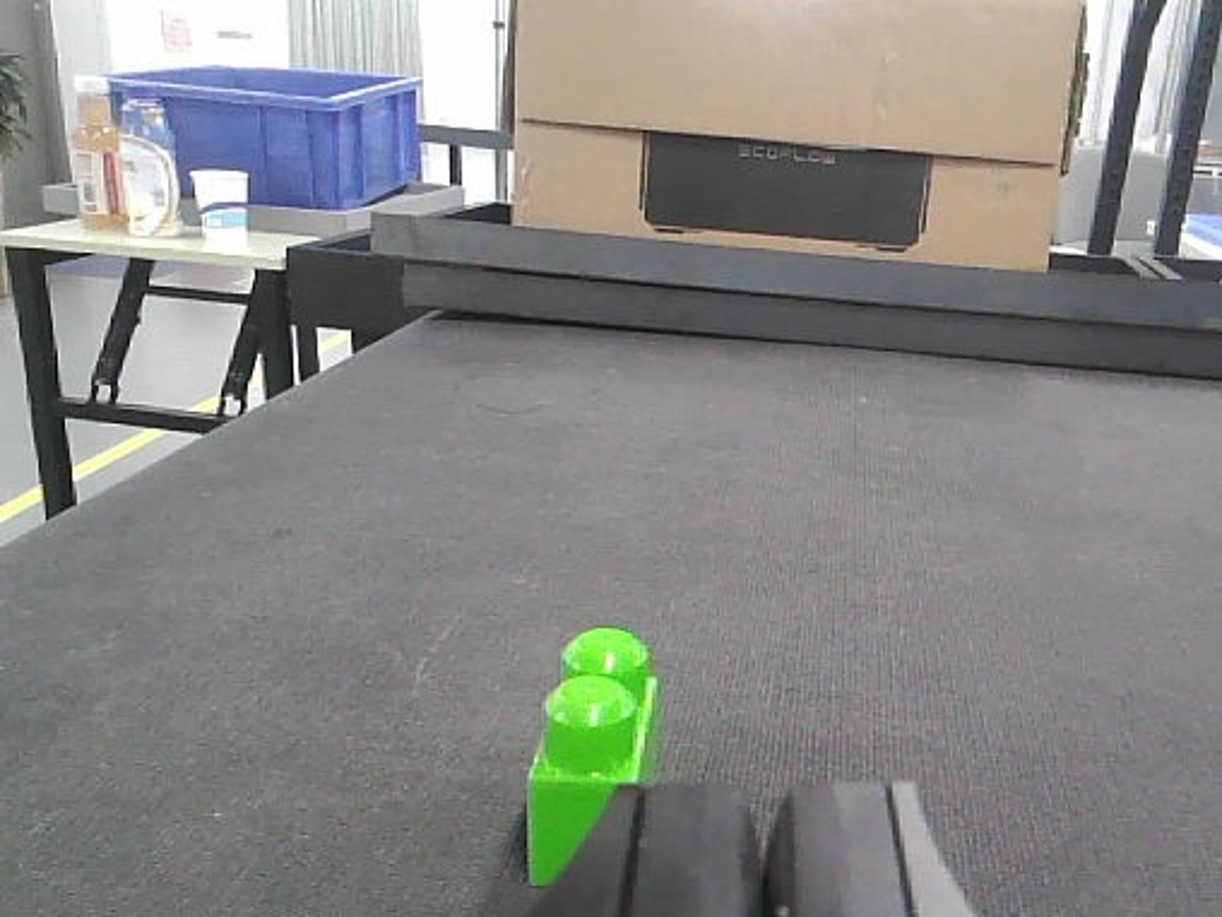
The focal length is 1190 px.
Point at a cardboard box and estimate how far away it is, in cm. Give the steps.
Location: (896, 131)
Endpoints: (515, 134), (1066, 134)
Size in pixels = 1066 − 515 = 551 px
Actual size ≈ 44.8 cm
Depth = focal length × actual size / size in pixels = 1190 × 44.8 / 551 = 96.8 cm
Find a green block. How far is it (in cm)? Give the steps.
Location: (602, 711)
Endpoints: (541, 750), (650, 769)
Size in pixels = √((650 − 541)² + (769 − 750)²) = 111 px
Actual size ≈ 3.4 cm
Depth = focal length × actual size / size in pixels = 1190 × 3.4 / 111 = 36.5 cm
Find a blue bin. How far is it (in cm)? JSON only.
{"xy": [323, 138], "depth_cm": 160.7}
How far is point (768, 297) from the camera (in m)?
1.022
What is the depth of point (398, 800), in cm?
38.0
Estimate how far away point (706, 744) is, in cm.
42.1
